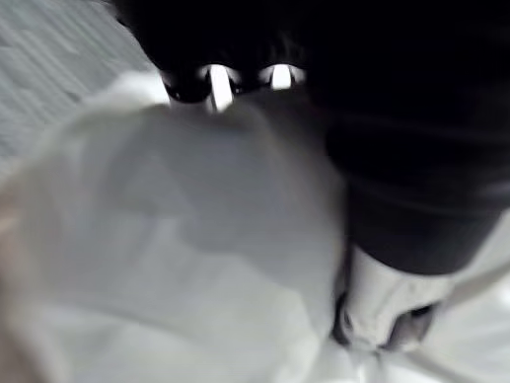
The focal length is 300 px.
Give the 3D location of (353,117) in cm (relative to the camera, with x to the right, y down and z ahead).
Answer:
(2.3, -1.7, 7.0)

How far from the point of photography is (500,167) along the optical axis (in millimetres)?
70

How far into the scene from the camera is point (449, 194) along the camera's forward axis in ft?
0.241

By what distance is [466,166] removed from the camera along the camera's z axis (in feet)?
0.227

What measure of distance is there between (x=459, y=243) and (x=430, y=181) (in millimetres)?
32

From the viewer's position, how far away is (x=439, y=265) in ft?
0.267

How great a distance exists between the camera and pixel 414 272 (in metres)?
0.077

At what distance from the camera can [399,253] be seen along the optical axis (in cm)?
7.4

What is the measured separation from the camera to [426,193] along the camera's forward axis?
65mm

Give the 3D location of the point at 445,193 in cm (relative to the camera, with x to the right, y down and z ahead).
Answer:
(4.8, 0.1, 7.3)

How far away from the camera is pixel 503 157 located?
68mm

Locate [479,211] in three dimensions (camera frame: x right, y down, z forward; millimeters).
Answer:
(60, 5, 76)

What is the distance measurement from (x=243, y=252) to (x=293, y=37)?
0.176 ft

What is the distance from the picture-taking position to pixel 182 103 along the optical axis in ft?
0.406

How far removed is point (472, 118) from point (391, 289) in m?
0.045
